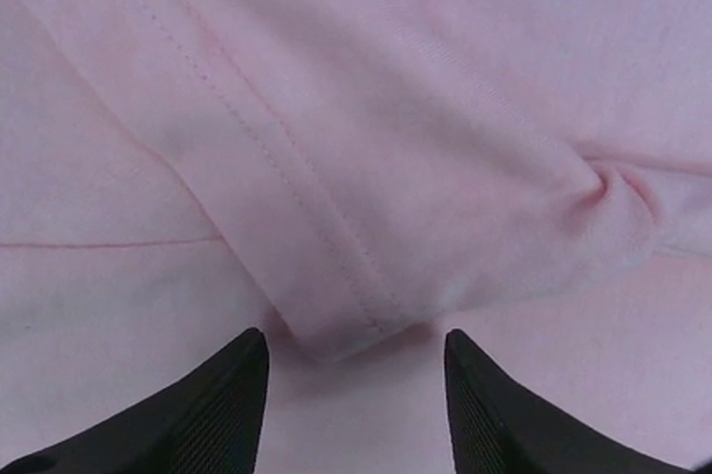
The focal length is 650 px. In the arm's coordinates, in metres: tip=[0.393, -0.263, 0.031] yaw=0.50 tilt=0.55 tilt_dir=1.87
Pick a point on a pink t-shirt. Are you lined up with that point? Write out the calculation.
Pink t-shirt: pixel (541, 43)
Where the gripper would land: (348, 325)
Error right in the picture: about 0.044 m
Error up in the picture: about 0.066 m
Picture right, in the arm's axes = (cos(yaw), sin(yaw)) = (cos(0.50), sin(0.50)) = (0.878, 0.479)
Picture up, in the arm's axes = (-sin(yaw), cos(yaw)) = (-0.479, 0.878)
Move = error right * picture right + error up * picture up = 0.044 * (0.878, 0.479) + 0.066 * (-0.479, 0.878) = (0.007, 0.079) m
Goal = tip + move = (0.393, -0.263) + (0.007, 0.079) = (0.400, -0.184) m
Distance to move = sqrt(0.007^2 + 0.079^2) = 0.079 m
Lined up (within 0.02 m)? 0.079 >= 0.02, so no
